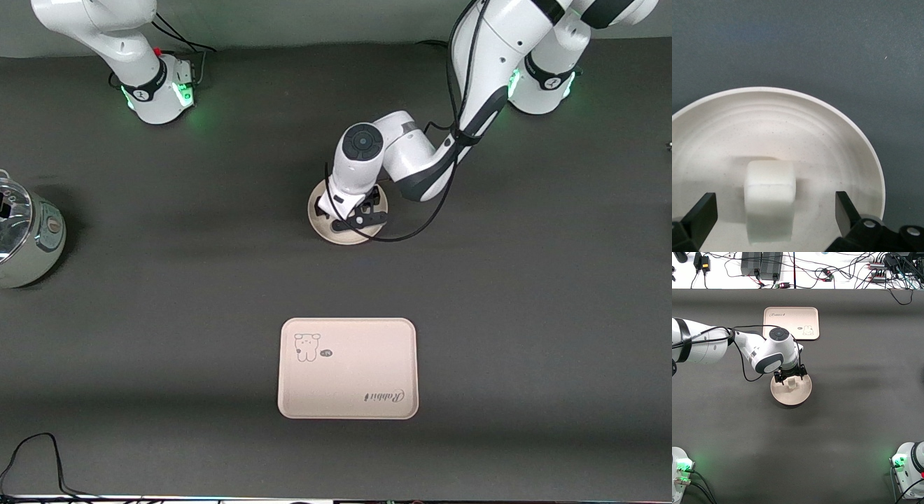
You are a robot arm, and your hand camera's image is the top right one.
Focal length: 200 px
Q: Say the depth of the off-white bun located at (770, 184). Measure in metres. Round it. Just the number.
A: 0.14
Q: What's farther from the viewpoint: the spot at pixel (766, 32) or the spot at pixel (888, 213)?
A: spot at pixel (888, 213)
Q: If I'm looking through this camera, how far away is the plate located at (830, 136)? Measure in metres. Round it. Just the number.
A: 0.17
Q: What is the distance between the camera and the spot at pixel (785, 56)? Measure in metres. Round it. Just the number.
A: 0.16
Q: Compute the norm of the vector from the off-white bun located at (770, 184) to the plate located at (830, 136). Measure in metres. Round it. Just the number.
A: 0.06
